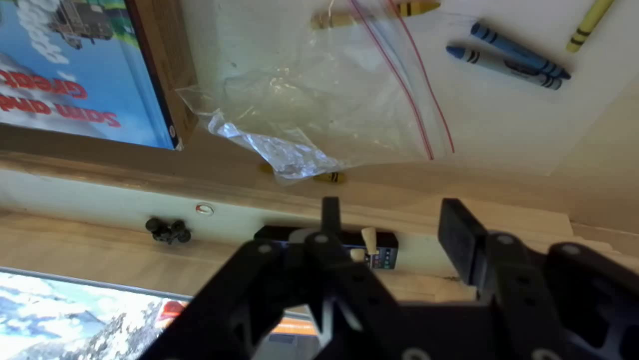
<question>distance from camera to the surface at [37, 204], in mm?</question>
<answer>Its depth is about 366 millimetres.</answer>
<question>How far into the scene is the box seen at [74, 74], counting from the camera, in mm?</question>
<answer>Maybe 230 millimetres.</answer>
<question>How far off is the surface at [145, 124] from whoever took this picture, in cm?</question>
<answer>26.1 centimetres or so.</answer>
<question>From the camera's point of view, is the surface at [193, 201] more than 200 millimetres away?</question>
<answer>yes</answer>
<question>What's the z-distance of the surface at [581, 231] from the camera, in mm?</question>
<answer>That's 394 millimetres.</answer>
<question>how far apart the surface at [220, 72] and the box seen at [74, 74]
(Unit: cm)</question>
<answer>~9.6 centimetres</answer>
